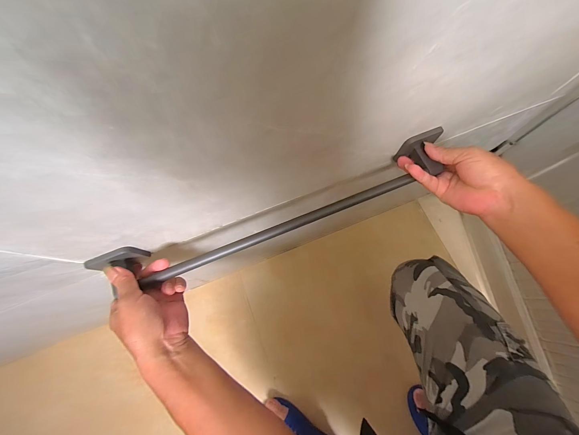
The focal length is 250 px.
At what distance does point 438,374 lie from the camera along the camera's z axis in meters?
0.410

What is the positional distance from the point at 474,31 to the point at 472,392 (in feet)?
1.534

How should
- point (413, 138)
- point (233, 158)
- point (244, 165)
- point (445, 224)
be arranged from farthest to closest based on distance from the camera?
point (445, 224), point (413, 138), point (244, 165), point (233, 158)

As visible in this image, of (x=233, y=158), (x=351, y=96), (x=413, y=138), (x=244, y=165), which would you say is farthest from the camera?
(x=413, y=138)

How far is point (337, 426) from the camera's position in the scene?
640mm

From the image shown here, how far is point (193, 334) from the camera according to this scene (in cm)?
68.7

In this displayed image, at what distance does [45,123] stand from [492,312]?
60.3cm

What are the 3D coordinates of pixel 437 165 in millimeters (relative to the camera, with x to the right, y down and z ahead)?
(212, -74, 357)

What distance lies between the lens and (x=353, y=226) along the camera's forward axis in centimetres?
77.0

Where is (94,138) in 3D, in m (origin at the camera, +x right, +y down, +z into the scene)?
(-0.127, -0.051, 0.162)

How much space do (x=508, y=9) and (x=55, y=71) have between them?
0.309m

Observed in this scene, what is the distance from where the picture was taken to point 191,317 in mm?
697

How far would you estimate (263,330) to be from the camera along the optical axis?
0.715m

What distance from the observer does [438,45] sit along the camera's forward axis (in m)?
0.202

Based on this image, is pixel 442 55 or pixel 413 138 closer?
pixel 442 55

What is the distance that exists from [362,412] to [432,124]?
70.7 centimetres

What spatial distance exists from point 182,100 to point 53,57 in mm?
59

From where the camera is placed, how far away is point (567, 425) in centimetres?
33.3

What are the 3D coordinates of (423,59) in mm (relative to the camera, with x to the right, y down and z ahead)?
(113, -133, 210)

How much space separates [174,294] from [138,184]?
6.75 inches

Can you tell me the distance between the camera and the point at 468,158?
308 millimetres

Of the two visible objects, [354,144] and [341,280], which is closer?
[354,144]

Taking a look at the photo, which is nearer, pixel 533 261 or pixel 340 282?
pixel 533 261
